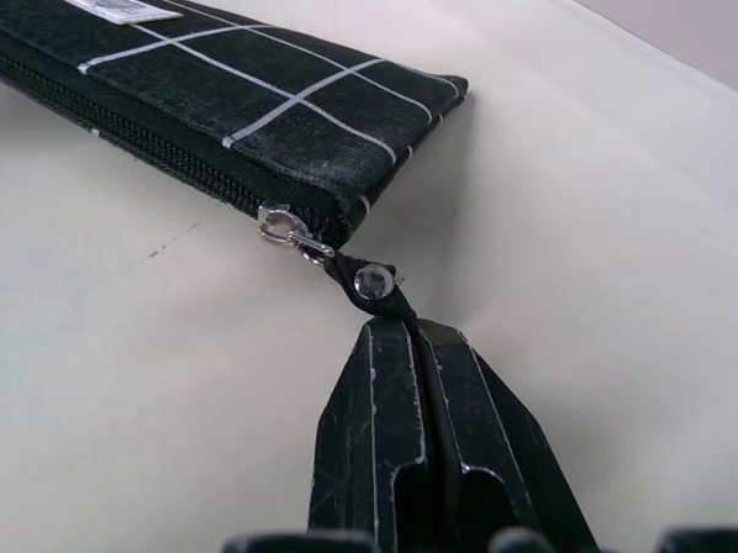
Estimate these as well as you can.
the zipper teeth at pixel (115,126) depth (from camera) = 0.11 m
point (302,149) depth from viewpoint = 0.10 m
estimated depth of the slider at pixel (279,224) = 0.10 m
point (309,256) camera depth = 0.10 m
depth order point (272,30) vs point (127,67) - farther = point (272,30)
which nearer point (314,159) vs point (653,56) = point (314,159)
